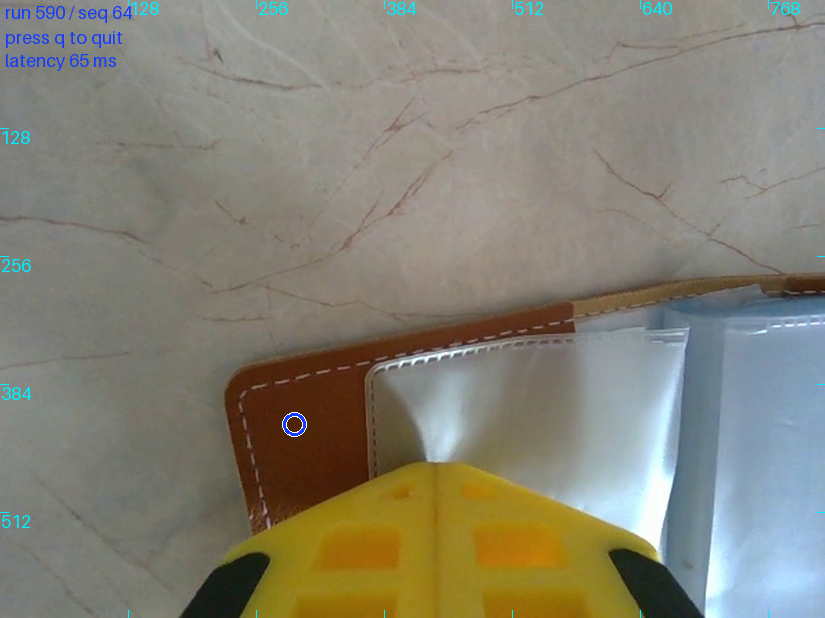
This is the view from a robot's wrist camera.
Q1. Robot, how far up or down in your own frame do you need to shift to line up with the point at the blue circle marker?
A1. 1.7 centimetres up.

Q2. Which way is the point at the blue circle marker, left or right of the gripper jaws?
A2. Left.

